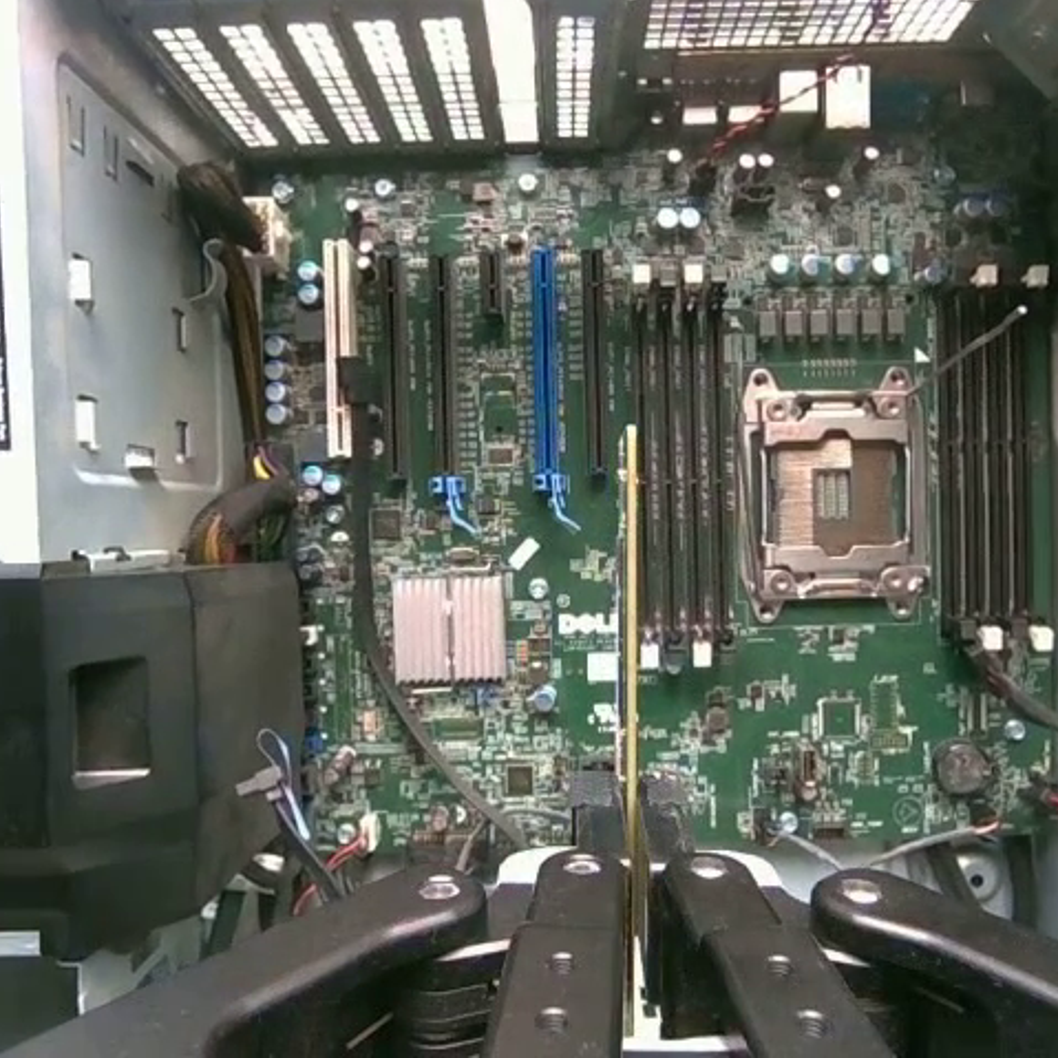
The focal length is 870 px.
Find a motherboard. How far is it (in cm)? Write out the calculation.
Location: (807, 319)
Opposite edges: (650, 148), (676, 788)
Apparent size = sqrt((676 - 650)^2 + (788 - 148)^2) = 641 px
Physical size: about 26.6 cm
Depth = focal length * physical size / apparent size = 870 * 26.6 / 641 = 36.1 cm
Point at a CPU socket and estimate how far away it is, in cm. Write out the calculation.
Location: (831, 482)
Opposite edges: (830, 392), (834, 597)
Apparent size = sqrt((834 - 830)^2 + (597 - 392)^2) = 205 px
Physical size: about 8.4 cm
Depth = focal length * physical size / apparent size = 870 * 8.4 / 205 = 35.6 cm
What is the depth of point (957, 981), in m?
0.089
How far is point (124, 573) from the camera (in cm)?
22.9
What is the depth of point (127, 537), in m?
0.258
